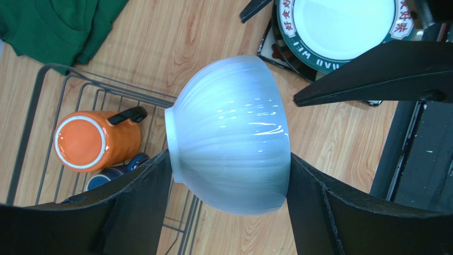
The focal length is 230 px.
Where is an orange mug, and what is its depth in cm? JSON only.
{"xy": [98, 135], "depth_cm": 29.9}
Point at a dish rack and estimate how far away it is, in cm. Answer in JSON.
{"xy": [44, 182], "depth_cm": 42.4}
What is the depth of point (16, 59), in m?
0.423
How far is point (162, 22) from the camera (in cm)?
40.0
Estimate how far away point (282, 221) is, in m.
0.388
